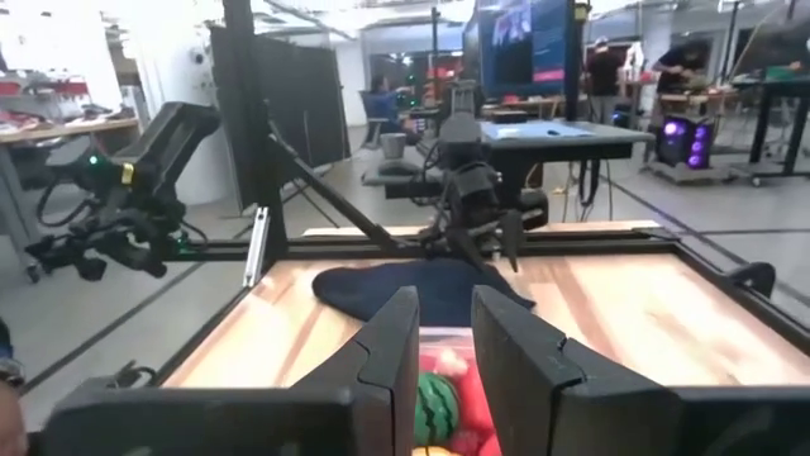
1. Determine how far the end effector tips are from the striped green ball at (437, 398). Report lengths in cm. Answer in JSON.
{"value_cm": 26.5}
